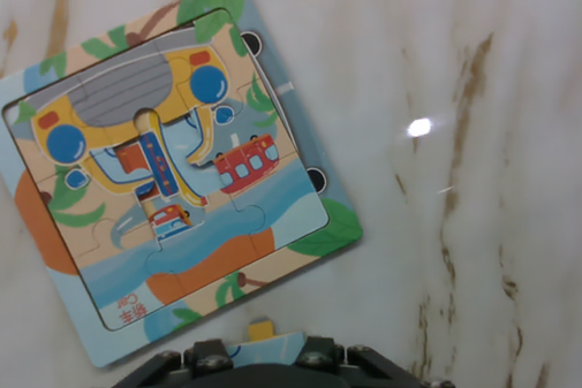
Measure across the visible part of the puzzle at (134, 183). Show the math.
Actual span ≈ 14.6 cm
Edges: (31, 233), (300, 104)
Span in pixels = √((300 - 31)² + (233 - 104)²) = 298 px
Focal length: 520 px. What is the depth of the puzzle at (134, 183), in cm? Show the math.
Distance from the camera = focal length · actual span / span in pixels = 520 · 14.6 / 298 = 25.5 cm
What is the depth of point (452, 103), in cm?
26.9
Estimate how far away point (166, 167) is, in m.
0.26
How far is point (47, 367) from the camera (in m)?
0.25
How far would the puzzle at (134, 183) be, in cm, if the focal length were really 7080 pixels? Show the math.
Distance from the camera = focal length · actual span / span in pixels = 7080 · 14.6 / 298 = 346.9 cm
